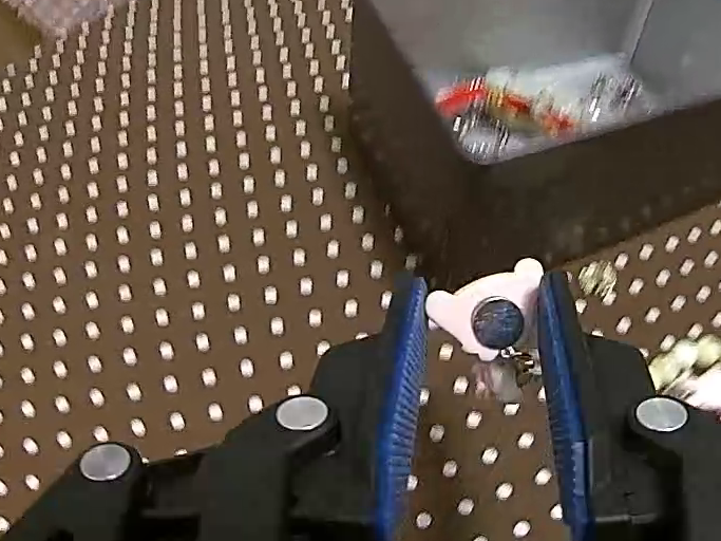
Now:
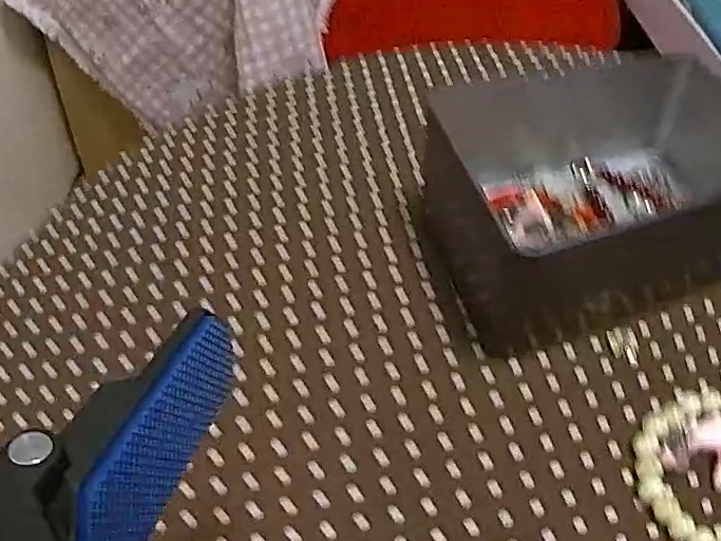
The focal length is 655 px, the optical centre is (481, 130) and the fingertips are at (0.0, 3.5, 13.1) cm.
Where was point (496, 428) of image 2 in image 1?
[446, 386]
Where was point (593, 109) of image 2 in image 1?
[555, 0]
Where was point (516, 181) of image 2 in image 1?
[465, 81]
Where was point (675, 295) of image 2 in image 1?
[654, 223]
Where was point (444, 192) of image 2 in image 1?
[378, 97]
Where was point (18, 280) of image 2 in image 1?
out of view
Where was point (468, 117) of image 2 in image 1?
[409, 6]
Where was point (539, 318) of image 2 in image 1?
[495, 248]
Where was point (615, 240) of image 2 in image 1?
[586, 147]
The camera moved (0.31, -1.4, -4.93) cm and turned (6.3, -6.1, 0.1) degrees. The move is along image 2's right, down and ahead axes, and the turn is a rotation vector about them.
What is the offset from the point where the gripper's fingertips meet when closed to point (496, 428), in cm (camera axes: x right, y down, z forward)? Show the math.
Same point in image 1: (446, 386)
Lens distortion: too large to triangulate
Depth ≈ 22.1 cm
Right of the camera ≈ 0.6 cm
Down from the camera ≈ 10.9 cm
From the fingertips = (right, down, depth) - fingertips = (0.6, 10.9, 22.1) - (0.0, 3.5, 13.1) = (0.6, 7.4, 9.0) cm
Between the fingers? no
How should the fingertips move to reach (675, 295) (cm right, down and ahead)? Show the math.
Same point in image 1: (654, 223)
Lens distortion: too large to triangulate
Depth ≈ 26.2 cm
Right of the camera ≈ 8.2 cm
Down from the camera ≈ 7.0 cm
From the fingertips = (right, down, depth) - fingertips = (8.2, 7.0, 26.2) - (0.0, 3.5, 13.1) = (8.2, 3.5, 13.1) cm
Between the fingers? no
